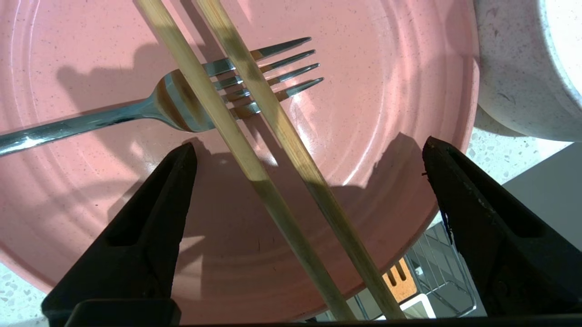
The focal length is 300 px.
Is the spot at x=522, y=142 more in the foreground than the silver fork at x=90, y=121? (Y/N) N
